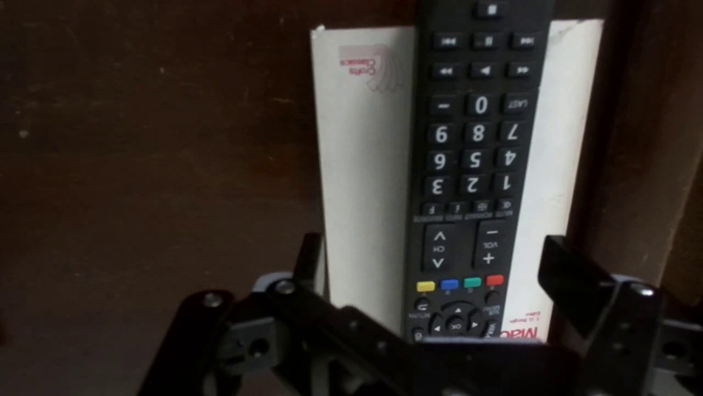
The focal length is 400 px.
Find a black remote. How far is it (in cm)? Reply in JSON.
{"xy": [481, 36], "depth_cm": 14.1}
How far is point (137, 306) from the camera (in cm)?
19.6
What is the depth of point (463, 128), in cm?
15.3
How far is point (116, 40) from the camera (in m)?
0.15
